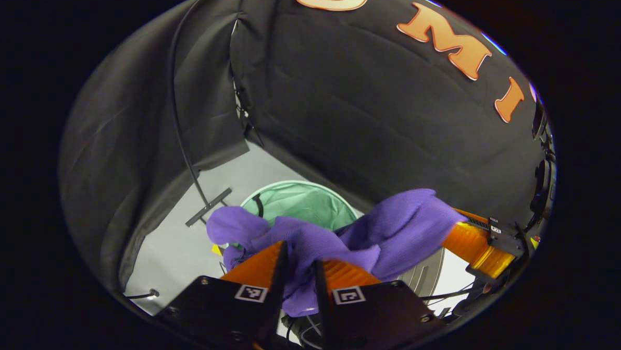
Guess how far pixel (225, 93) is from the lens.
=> around 679 millimeters
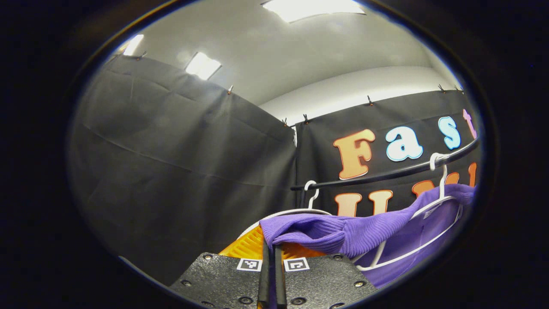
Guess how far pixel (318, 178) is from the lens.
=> around 833 millimeters
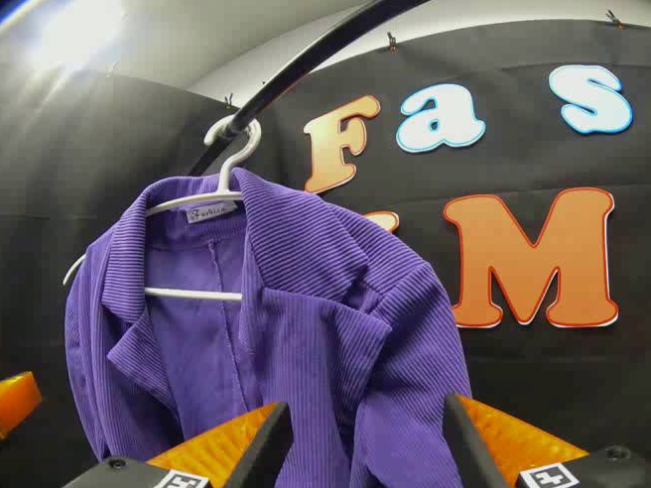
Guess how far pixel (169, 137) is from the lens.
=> around 1185 millimeters
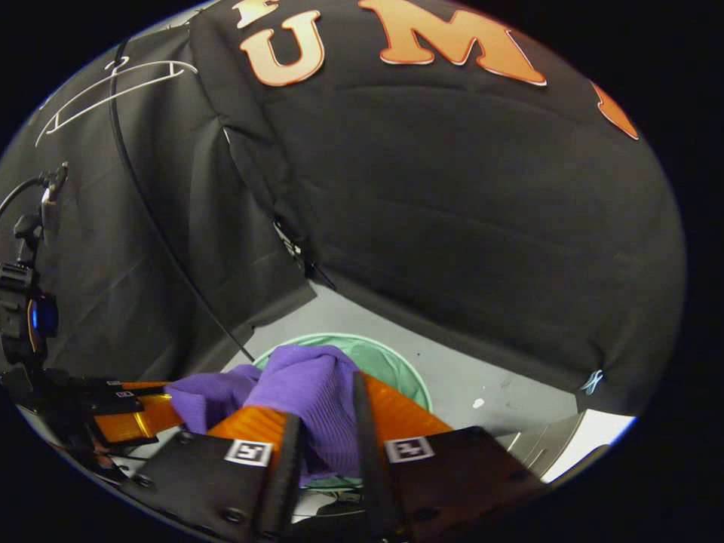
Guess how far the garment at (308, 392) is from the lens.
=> around 98 millimeters
